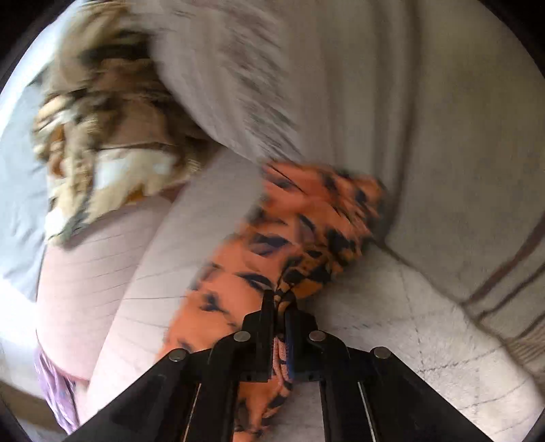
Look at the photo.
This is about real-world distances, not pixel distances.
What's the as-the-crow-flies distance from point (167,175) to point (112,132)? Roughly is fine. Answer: 0.13 metres
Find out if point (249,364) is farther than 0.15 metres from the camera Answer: No
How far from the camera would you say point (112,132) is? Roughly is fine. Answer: 0.24 metres
